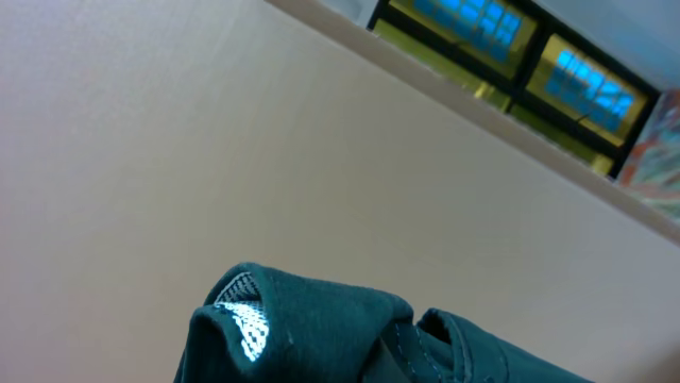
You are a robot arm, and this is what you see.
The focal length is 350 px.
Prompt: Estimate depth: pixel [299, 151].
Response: About 47.2 centimetres from the camera.

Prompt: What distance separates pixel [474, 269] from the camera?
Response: It's 56.1 centimetres away.

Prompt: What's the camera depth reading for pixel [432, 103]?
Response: It's about 48.9 centimetres away.

